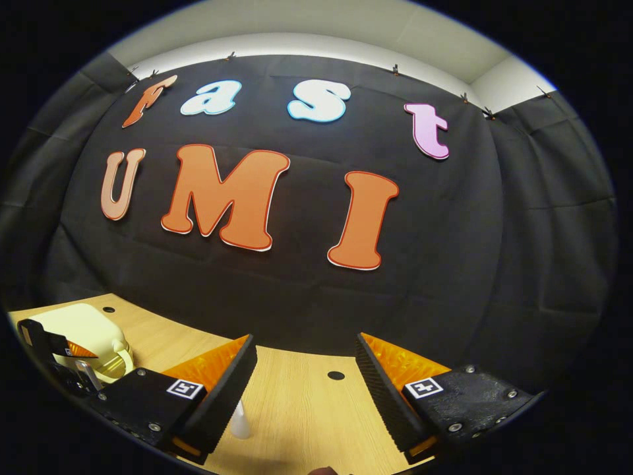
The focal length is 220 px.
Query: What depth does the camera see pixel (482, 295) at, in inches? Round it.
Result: Roughly 24 inches.
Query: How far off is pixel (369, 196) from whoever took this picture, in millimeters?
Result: Around 579 millimeters.
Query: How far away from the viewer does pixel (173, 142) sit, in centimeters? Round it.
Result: 53 centimeters.
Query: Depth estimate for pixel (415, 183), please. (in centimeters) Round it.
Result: Around 59 centimeters.
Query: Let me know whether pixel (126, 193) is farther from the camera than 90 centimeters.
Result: no
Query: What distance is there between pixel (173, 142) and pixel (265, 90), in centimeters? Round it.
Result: Close to 38 centimeters.
